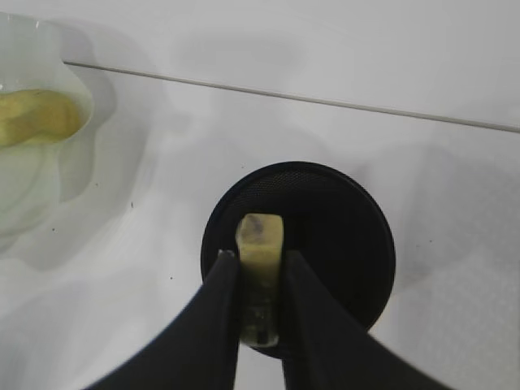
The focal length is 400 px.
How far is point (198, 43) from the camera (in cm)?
33.8
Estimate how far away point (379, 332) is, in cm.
25.0
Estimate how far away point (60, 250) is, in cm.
29.5
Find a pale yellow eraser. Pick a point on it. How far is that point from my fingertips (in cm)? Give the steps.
Where the fingertips would meet: pixel (257, 263), depth ≈ 12.1 cm
Pale yellow eraser: pixel (261, 243), depth ≈ 10.7 cm
Ahead = object depth - fingertip depth = 10.7 - 12.1 = -1.4 cm
Right of the fingertips ≈ 0.1 cm
Down from the fingertips ≈ -0.8 cm
Distance = √(ahead² + right² + down²) = √((-1.4)² + 0.1² + (-0.8)²) = 1.6 cm
